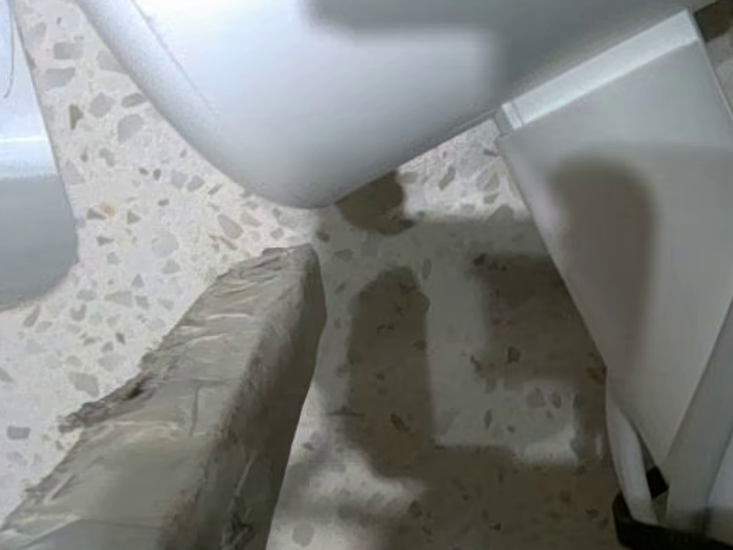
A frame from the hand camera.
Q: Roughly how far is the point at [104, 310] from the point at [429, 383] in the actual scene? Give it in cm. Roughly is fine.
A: 6 centimetres
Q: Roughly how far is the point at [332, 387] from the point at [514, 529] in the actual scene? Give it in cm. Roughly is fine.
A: 5 centimetres
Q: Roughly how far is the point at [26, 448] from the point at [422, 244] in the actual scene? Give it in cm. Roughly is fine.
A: 9 centimetres
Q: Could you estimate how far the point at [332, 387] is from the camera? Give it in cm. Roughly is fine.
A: 19 centimetres
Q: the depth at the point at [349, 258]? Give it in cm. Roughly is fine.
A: 18 centimetres
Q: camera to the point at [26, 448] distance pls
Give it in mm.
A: 193 millimetres
